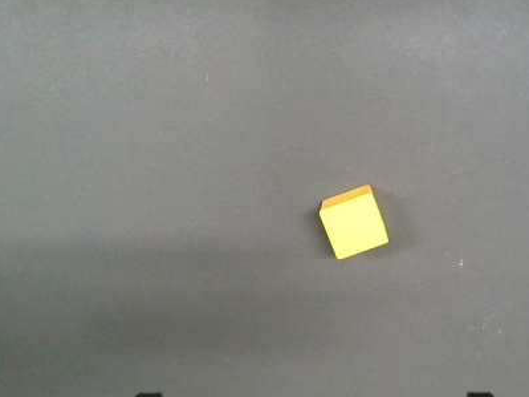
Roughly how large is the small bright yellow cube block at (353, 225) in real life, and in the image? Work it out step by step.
Physical size ~ 5.8 cm
Opposite edges: (343, 193), (362, 252)
Size in pixels = sqrt((362 - 343)**2 + (252 - 193)**2) = 62 px
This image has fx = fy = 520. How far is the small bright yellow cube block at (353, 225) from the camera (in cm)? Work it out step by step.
Depth = focal length * physical size / size in pixels = 520 * 5.8 / 62 = 48.6 cm
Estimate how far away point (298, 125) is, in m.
0.49
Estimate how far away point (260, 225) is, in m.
0.52
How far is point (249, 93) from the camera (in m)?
0.49
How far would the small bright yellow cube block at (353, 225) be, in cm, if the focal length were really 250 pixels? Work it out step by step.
Depth = focal length * physical size / size in pixels = 250 * 5.8 / 62 = 23.4 cm
